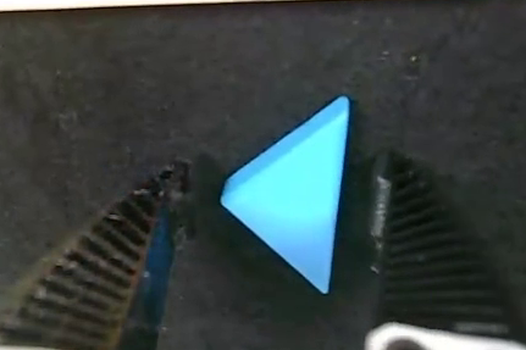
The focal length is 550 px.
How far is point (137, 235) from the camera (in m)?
0.103
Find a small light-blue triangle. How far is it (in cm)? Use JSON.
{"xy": [283, 195], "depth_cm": 11.2}
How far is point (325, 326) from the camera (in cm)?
14.1
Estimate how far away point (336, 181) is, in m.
0.109
